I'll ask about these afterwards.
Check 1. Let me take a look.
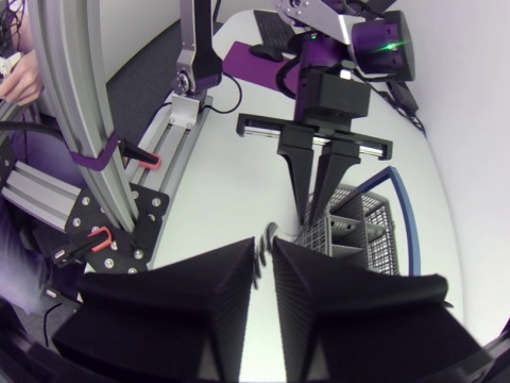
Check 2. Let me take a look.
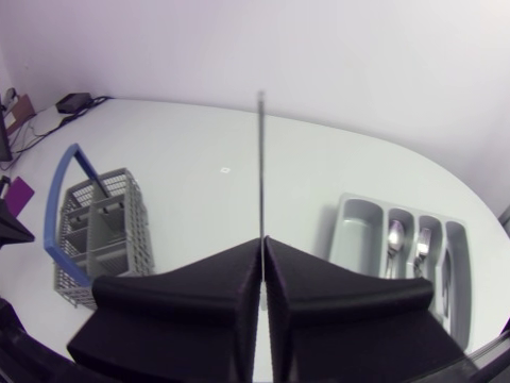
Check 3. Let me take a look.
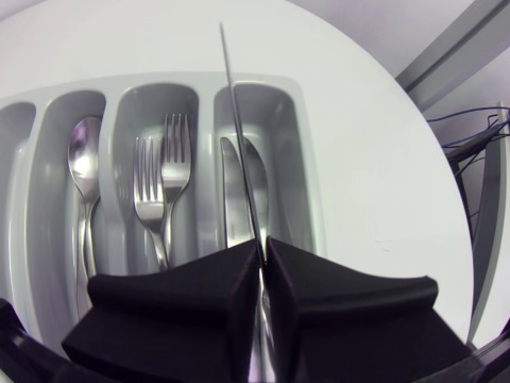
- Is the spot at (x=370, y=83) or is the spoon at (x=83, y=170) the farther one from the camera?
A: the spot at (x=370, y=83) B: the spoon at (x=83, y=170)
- A
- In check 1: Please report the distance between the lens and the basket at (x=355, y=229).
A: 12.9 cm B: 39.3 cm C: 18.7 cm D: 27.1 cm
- B
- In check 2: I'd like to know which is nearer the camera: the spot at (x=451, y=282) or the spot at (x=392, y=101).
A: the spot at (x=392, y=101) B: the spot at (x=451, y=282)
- B
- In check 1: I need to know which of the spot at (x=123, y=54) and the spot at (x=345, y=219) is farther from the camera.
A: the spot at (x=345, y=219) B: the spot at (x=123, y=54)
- B
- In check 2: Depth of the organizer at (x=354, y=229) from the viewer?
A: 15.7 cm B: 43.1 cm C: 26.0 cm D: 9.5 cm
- B
